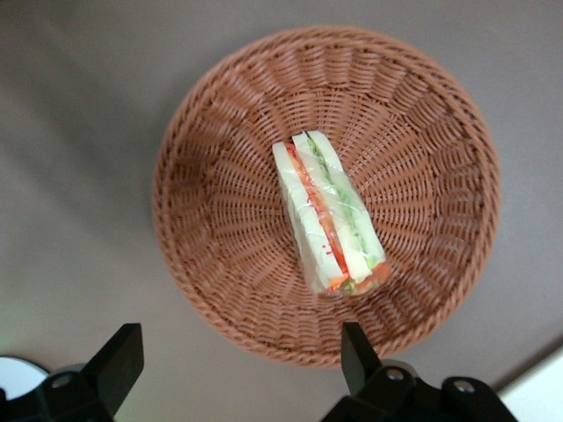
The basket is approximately 11 inches in width.
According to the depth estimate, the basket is 11 inches from the camera.
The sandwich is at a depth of 9 inches.
